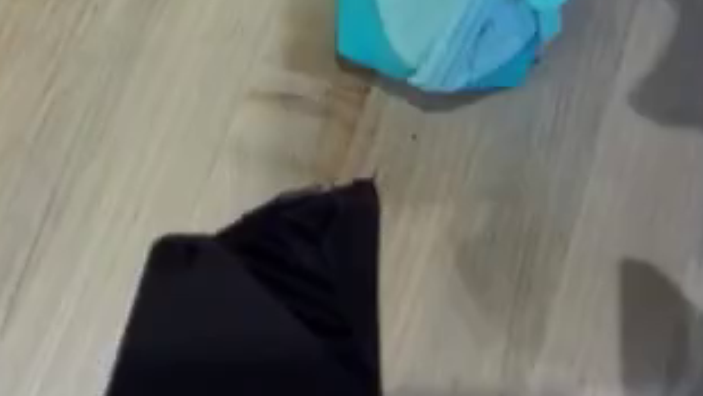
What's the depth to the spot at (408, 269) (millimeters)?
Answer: 308
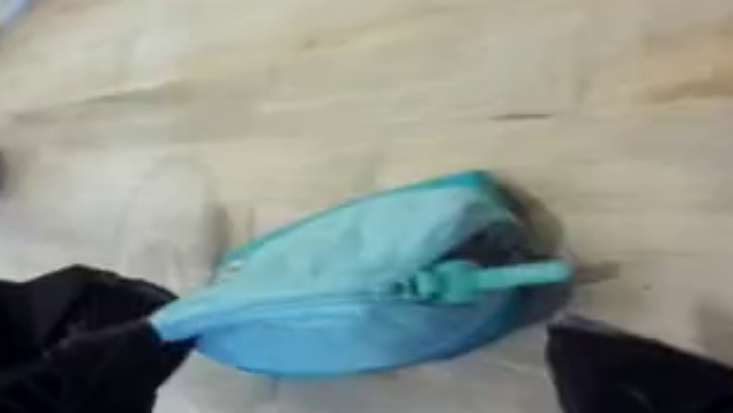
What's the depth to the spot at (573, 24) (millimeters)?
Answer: 392
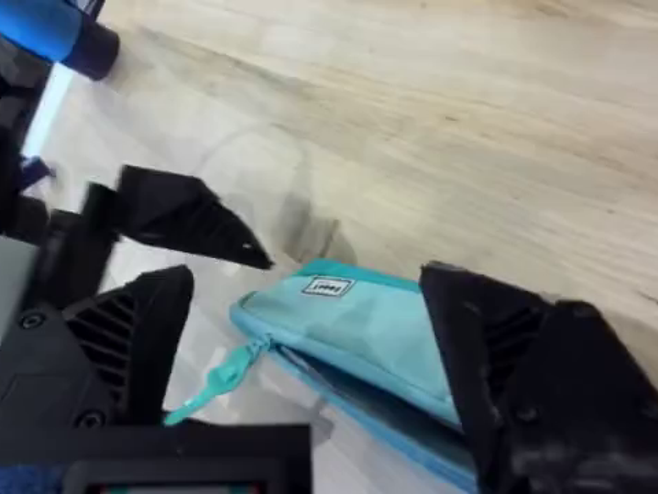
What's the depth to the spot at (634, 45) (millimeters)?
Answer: 295
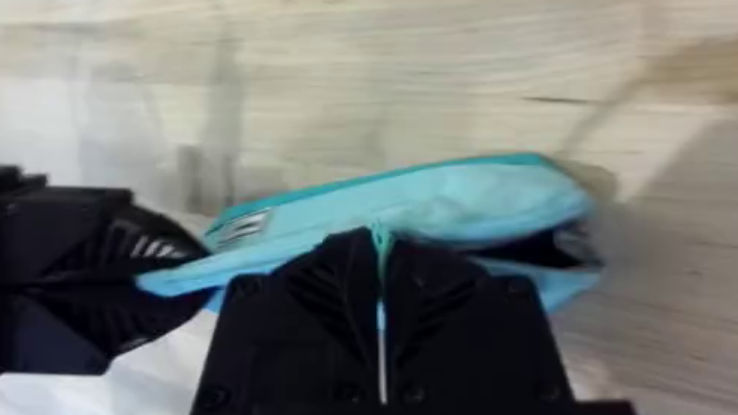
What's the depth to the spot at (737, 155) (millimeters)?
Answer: 236
